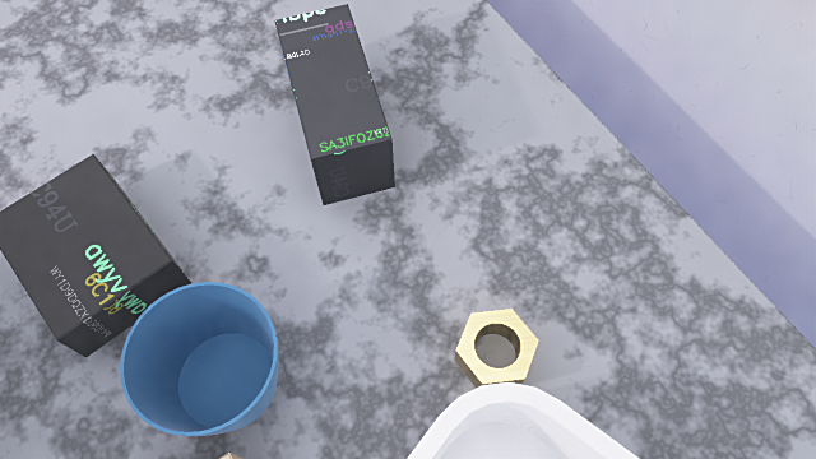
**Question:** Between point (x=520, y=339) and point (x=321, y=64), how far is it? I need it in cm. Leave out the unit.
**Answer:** 16.2

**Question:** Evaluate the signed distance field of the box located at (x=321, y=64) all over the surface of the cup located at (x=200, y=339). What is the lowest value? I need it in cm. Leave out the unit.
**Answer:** 6.7

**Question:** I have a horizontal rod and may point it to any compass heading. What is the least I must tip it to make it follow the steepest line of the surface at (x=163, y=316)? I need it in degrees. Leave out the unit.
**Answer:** 81

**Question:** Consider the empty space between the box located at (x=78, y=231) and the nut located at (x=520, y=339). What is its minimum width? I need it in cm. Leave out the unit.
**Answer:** 13.3

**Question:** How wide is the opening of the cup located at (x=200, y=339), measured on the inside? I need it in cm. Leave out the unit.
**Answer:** 5.9

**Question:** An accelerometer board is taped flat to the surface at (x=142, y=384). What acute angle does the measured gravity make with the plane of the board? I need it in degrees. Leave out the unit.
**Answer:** 10

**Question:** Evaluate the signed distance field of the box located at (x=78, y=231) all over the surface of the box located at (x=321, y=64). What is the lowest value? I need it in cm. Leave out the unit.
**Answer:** 7.5

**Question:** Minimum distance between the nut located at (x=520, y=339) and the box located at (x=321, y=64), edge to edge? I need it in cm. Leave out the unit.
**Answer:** 8.2

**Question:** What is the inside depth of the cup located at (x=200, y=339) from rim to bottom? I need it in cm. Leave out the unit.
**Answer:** 4.2

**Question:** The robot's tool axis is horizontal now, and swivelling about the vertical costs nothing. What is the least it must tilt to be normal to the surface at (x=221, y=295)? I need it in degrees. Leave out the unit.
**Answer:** 9

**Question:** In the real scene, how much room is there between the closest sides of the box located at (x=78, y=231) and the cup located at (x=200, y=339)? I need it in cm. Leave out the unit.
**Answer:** 2.3

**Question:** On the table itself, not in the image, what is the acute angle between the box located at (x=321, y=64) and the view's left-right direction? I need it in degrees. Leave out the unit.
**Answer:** 74

